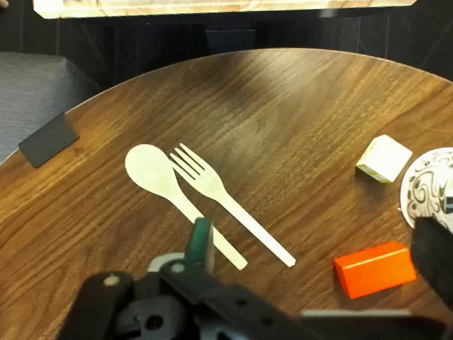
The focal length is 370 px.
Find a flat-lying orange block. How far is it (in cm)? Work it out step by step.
Location: (375, 269)
Opposite edges: (369, 249), (381, 289)
Size in the image = √((381 - 369)² + (289 - 249)²) = 42 px
Physical size ≈ 3.6 cm
Distance = focal length × physical size / size in the image = 370 × 3.6 / 42 = 31.7 cm
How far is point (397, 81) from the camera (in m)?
0.337
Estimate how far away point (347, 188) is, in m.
0.343
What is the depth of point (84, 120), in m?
0.339
